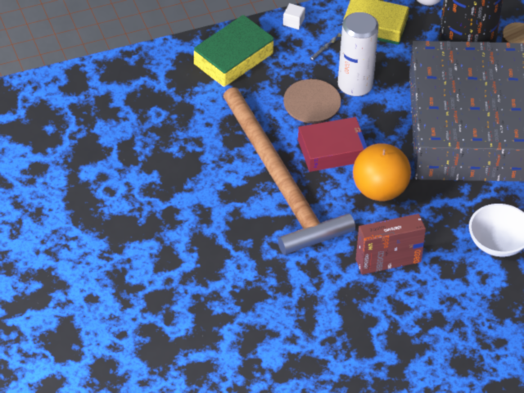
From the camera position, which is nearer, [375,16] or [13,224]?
[13,224]

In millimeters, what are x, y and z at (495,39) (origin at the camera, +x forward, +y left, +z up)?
(3696, -354, 237)

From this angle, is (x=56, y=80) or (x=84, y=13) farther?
(x=84, y=13)

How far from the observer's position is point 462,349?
3.371 meters

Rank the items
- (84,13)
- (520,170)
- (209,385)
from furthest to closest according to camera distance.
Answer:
(84,13) → (520,170) → (209,385)

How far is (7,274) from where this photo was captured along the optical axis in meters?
3.430

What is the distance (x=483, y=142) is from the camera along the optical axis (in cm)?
352.3

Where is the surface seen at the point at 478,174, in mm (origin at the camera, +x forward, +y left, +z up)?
(3560, -316, 32)

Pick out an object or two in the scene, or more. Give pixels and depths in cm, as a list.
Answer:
- cube (294, 16): 374.0 cm
- coaster (312, 101): 365.7 cm

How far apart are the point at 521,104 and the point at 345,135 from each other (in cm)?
26.2

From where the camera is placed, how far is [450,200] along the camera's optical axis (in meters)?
3.545

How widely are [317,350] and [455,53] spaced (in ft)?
1.802

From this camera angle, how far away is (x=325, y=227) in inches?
136.64

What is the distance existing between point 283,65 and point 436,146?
1.043 feet

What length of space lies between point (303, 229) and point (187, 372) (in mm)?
287

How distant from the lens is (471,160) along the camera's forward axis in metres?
3.536

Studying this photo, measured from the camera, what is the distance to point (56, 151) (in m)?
3.582

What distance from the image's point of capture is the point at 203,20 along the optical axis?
16.594ft
